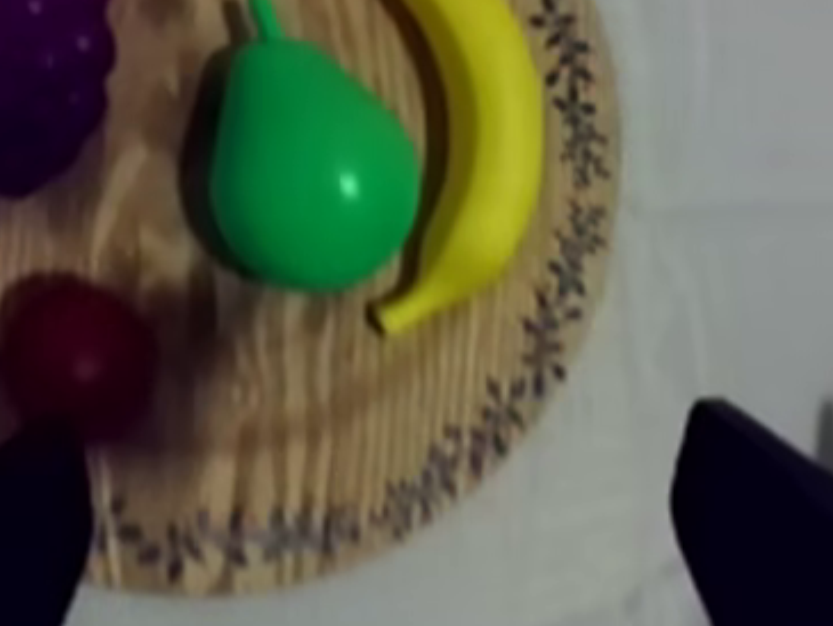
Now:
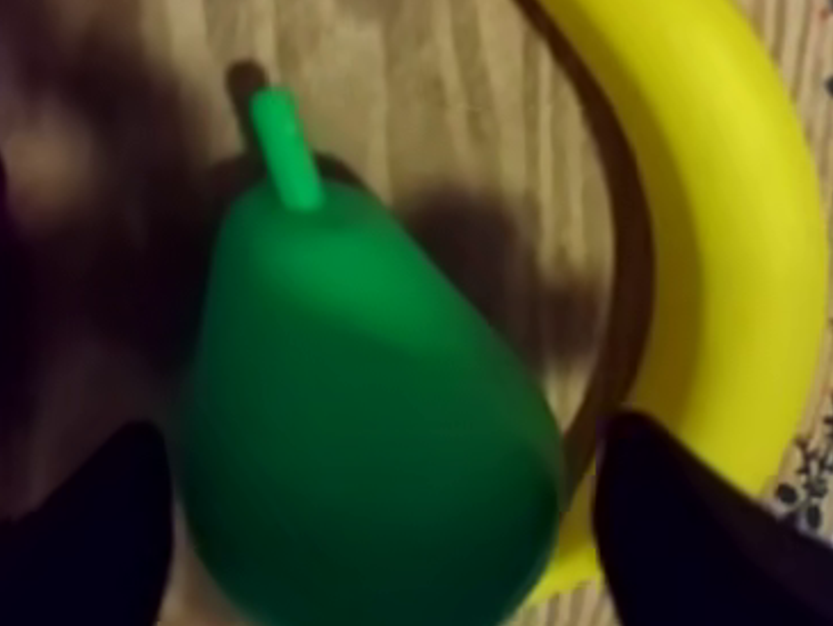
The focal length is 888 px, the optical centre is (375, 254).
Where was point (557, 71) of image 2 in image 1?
[384, 13]
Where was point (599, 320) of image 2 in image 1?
[420, 149]
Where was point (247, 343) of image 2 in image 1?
[267, 74]
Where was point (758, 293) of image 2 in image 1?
[503, 91]
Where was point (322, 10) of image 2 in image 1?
out of view
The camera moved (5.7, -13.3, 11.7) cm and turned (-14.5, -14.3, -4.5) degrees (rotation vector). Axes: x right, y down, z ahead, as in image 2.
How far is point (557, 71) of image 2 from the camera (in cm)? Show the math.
Same point in image 1: (384, 13)
Lens distortion: small
With the camera's turn undone = (384, 13) rotated by (14.5, 14.3, 4.5) degrees = (658, -258)
Parallax in y = -258 − 71 = -329 px
Pixels from centre = -258 − 254 = -512 px
Depth = (focal length × move down − pixels from centre × move ahead) / parallax = (888 × (-13.3) − (-512) × 11.7) / (-329) = (-11810.4 − (-5990.4)) / (-329) = -5820 / (-329) = 17.7 cm
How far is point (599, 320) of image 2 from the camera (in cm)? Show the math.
Same point in image 1: (420, 149)
Lens distortion: small
With the camera's turn undone = (420, 149) rotated by (14.5, 14.3, 4.5) degrees = (681, -90)
Parallax in y = -90 − 320 = -410 px
Pixels from centre = -90 − 254 = -344 px
Depth = (focal length × move down − pixels from centre × move ahead) / parallax = (888 × (-13.3) − (-344) × 11.7) / (-410) = (-11810.4 − (-4024.8)) / (-410) = -7785.6 / (-410) = 19.0 cm
